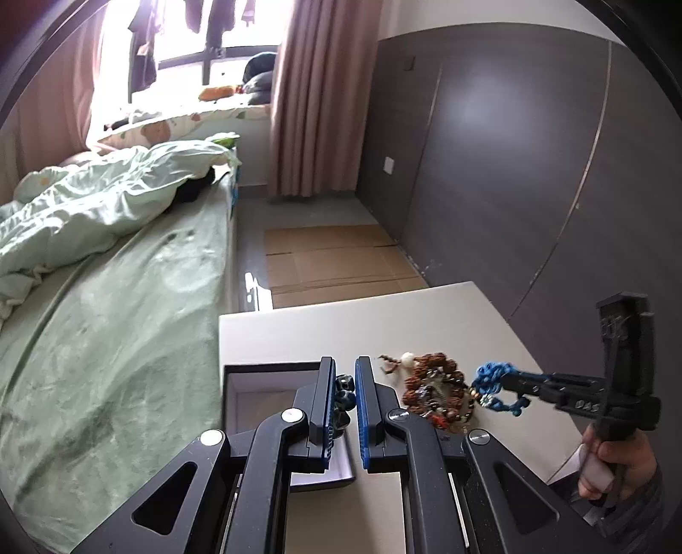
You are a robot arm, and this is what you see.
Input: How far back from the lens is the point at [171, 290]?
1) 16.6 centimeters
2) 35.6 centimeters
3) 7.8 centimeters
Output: 2) 35.6 centimeters
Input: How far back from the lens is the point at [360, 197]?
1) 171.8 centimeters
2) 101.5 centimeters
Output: 1) 171.8 centimeters
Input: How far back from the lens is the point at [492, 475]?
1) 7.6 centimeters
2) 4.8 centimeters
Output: 2) 4.8 centimeters
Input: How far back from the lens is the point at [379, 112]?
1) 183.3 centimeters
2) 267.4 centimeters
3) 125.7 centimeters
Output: 3) 125.7 centimeters
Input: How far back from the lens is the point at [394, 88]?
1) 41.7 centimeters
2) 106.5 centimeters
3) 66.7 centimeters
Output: 2) 106.5 centimeters
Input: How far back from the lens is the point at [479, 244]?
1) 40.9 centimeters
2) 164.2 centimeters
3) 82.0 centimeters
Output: 3) 82.0 centimeters
